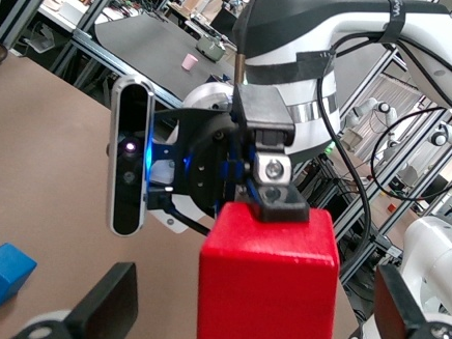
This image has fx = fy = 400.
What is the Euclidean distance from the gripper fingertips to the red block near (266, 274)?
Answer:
Approximately 25 millimetres.
